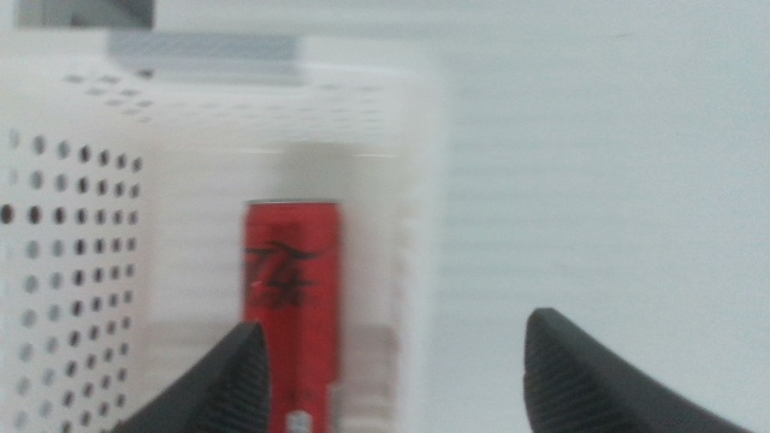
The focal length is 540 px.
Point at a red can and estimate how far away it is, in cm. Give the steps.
Pixel: (292, 227)
Edge pixels: (244, 316), (338, 317)
Apparent size = √((338 - 244)² + (317 - 316)²) = 94 px
Actual size ≈ 4.7 cm
Distance = focal length · actual size / apparent size = 540 · 4.7 / 94 = 27.0 cm
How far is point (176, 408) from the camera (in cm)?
8.1
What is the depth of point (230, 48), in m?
0.208
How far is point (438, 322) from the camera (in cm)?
34.3
